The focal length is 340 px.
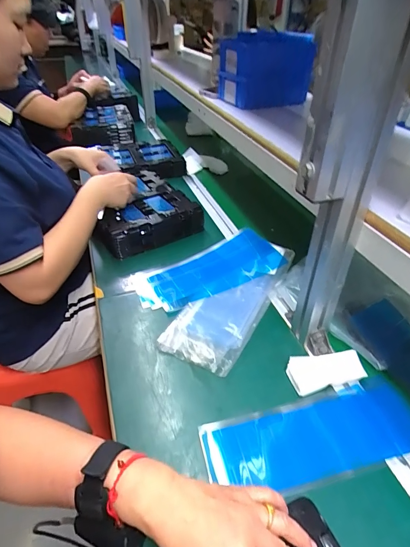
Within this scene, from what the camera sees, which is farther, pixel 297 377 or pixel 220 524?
pixel 297 377

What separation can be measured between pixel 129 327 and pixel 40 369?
1.126 ft

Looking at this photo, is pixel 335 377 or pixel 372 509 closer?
pixel 372 509

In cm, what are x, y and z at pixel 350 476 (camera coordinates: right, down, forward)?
(16.4, 22.9, 38.2)

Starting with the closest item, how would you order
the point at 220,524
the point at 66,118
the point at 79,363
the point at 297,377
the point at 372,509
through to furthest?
1. the point at 220,524
2. the point at 372,509
3. the point at 297,377
4. the point at 79,363
5. the point at 66,118

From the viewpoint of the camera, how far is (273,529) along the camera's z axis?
0.300 m

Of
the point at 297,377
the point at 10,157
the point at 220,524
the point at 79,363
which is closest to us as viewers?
the point at 220,524

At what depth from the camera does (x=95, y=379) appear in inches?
32.32

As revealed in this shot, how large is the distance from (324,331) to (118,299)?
35.3cm

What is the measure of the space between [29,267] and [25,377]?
0.383 metres

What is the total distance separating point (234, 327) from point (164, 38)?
3.957 feet

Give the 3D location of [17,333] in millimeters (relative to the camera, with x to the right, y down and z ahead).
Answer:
(-380, 122, 686)

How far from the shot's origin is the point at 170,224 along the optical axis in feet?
2.345

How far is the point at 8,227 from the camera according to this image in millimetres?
503

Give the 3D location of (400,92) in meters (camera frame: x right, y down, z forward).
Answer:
(0.187, -0.173, 0.324)

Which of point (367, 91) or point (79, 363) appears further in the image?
point (79, 363)

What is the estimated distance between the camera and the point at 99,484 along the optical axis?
0.305 metres

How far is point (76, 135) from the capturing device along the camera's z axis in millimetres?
1150

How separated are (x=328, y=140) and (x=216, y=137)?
1.009 metres

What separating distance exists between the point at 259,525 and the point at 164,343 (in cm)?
27.4

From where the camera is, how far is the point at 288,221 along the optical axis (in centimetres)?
102.8

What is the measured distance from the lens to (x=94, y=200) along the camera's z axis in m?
0.705

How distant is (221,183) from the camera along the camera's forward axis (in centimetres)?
103.8
